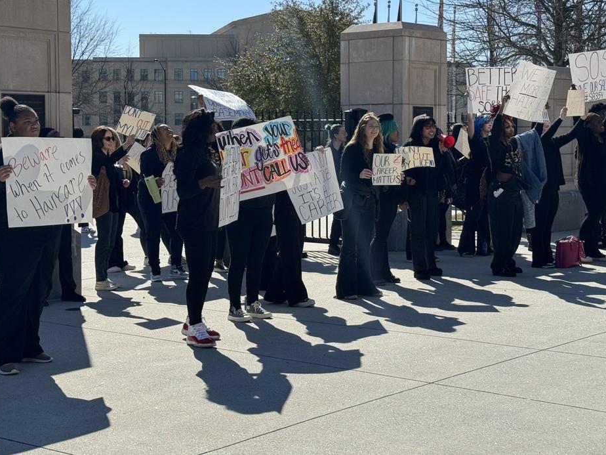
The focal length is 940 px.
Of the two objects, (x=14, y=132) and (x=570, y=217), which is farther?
(x=570, y=217)

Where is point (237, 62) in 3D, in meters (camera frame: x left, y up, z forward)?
(3.52, 8.92, 50.89)

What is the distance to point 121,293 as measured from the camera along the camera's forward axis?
10671 millimetres

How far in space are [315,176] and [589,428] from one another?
474 cm

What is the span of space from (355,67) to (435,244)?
3359 millimetres

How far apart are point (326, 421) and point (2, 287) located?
2.74 m

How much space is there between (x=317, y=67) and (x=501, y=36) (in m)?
22.0

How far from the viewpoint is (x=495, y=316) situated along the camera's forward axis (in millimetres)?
8890

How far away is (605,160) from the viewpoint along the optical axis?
41.7 feet

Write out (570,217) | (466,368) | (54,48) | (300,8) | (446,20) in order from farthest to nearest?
1. (300,8)
2. (446,20)
3. (570,217)
4. (54,48)
5. (466,368)

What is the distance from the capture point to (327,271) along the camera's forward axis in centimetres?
1217

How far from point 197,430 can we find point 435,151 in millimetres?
6713

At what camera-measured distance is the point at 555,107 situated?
1744 cm

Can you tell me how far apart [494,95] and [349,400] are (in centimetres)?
787

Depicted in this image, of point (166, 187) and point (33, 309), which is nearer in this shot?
point (33, 309)

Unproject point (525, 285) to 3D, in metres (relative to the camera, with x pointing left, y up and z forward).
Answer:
(-2.56, -0.67, 10.89)

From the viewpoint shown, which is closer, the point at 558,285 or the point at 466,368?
the point at 466,368

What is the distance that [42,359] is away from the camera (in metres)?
7.08

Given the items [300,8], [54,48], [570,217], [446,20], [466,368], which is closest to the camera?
[466,368]

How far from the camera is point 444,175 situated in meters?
11.4

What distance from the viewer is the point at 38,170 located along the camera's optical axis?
7183mm

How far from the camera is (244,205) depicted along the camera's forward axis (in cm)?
865

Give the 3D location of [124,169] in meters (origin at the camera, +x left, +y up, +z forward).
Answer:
(2.36, 0.77, 12.48)
